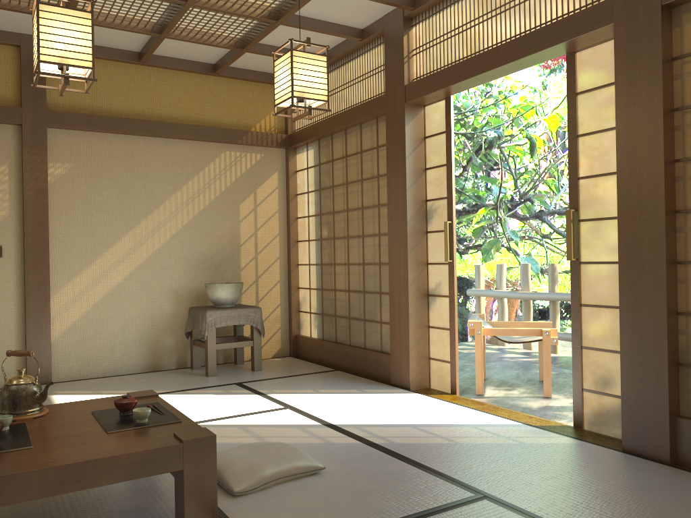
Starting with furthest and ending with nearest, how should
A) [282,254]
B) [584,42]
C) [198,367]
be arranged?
[282,254]
[198,367]
[584,42]

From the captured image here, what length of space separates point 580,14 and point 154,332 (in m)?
4.43

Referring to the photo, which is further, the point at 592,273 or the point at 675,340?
the point at 592,273

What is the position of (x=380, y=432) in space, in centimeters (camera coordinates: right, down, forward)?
(21, 102, 350)

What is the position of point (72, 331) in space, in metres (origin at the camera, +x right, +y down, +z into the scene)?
(-2.43, 0.64, 5.32)

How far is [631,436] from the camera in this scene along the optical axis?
3.06m

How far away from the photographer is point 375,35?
501 centimetres

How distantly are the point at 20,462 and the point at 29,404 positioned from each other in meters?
0.66

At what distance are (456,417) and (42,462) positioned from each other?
8.13 ft

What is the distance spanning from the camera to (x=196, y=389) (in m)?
4.79

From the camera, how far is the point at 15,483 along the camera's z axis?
196 centimetres

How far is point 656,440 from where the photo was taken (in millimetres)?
2950

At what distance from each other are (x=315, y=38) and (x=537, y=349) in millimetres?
4867

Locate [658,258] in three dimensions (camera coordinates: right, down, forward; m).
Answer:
(1.53, 0.00, 2.93)

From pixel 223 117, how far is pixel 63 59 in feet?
11.9

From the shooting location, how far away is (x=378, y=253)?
5140 millimetres

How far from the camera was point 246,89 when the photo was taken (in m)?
6.21

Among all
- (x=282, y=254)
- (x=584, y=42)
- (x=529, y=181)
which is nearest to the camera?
(x=584, y=42)

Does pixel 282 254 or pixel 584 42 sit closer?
pixel 584 42

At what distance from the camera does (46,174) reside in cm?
516

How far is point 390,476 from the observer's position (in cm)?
279

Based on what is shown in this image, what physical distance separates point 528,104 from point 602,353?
7535mm

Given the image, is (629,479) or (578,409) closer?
(629,479)
